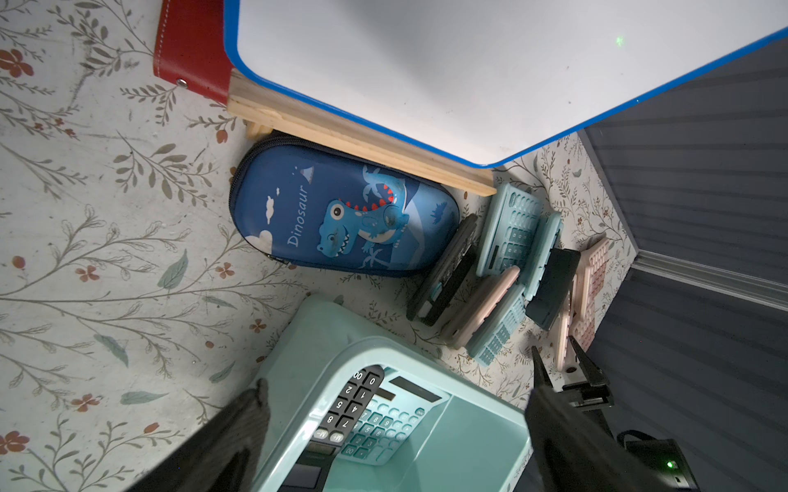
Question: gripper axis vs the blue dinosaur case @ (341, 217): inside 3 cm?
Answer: no

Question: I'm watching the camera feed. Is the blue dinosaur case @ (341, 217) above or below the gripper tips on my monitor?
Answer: above

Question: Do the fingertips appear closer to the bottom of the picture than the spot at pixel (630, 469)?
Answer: no

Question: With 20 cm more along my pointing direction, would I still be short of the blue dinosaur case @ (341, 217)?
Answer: no

